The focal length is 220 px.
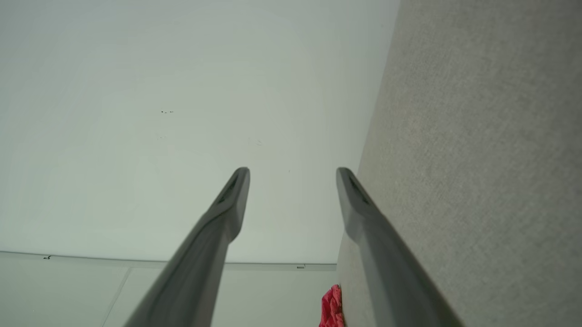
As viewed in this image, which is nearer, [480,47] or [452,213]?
[480,47]

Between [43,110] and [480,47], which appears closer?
[480,47]

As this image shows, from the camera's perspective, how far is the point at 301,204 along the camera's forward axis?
81.8cm

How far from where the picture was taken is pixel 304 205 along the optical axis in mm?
820

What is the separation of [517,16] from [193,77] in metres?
0.60

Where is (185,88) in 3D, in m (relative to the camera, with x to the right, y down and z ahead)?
(-0.275, -0.191, 0.586)

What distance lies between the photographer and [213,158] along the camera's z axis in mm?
714

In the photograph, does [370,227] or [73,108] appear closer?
[370,227]

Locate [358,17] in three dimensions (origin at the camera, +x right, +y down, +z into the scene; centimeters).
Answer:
(14.8, -30.8, 47.2)

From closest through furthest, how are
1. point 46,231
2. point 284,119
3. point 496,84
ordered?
point 496,84
point 284,119
point 46,231

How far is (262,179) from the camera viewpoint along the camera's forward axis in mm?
757

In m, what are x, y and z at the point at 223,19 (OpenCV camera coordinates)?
(-0.147, -0.315, 0.490)

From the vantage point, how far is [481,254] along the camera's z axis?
0.16 metres

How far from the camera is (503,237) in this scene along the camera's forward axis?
142mm

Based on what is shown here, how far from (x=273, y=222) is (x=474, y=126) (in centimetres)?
79.9

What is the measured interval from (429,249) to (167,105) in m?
0.67

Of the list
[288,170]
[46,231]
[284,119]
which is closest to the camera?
[284,119]

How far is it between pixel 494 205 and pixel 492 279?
5.3 cm

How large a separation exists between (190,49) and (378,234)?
23.82 inches

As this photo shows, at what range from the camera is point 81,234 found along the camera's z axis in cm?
98.2

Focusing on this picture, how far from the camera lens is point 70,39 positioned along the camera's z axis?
1.711 ft

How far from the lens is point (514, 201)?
5.32 inches

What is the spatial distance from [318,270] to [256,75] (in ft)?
2.93
